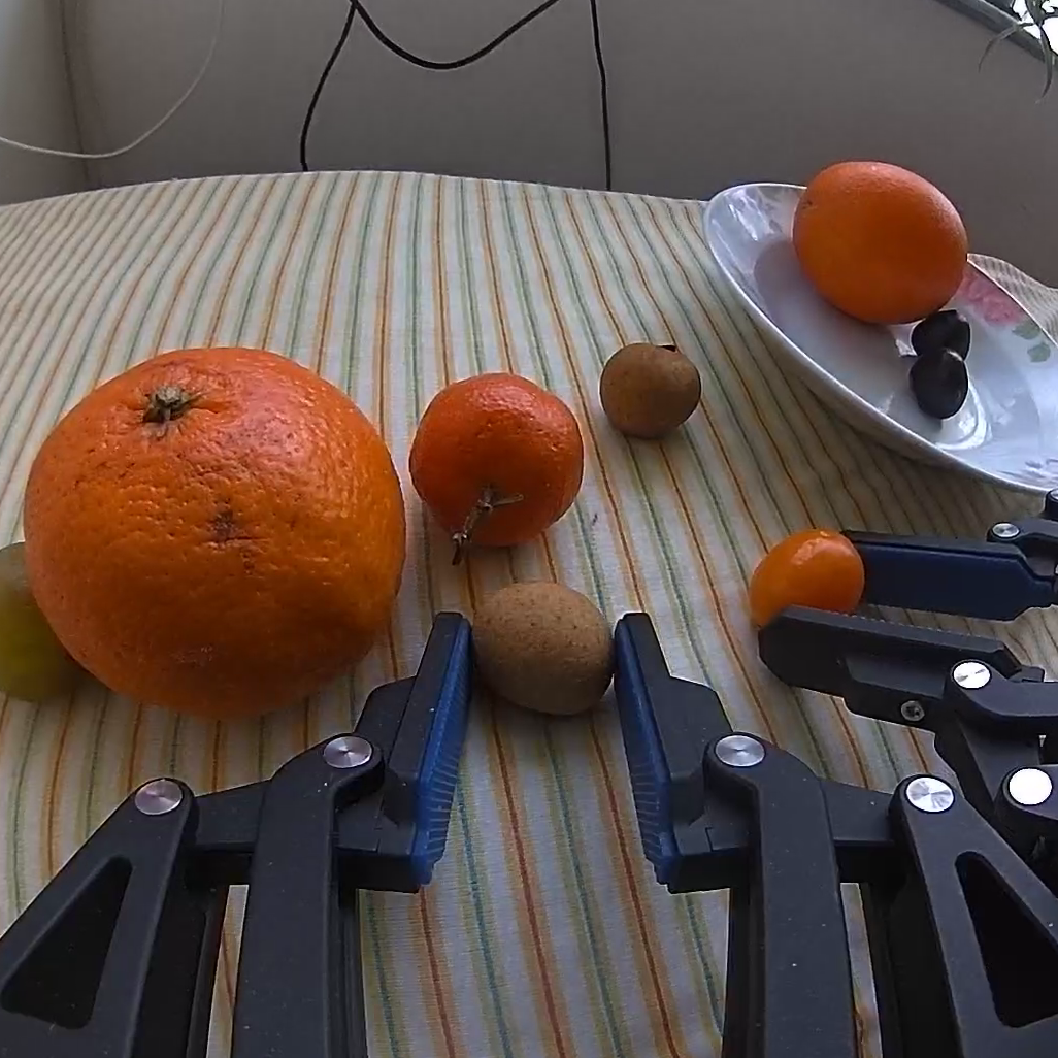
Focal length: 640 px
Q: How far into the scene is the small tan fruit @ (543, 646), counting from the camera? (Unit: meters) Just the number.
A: 0.108
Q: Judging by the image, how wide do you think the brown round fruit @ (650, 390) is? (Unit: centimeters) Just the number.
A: 2.7
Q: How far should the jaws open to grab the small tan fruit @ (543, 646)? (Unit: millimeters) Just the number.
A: 25
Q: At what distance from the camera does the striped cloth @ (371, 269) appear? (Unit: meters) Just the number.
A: 0.204
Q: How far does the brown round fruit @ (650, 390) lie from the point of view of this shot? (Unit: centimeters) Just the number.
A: 16.0
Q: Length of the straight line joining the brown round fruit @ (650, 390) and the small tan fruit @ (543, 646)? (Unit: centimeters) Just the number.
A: 7.7
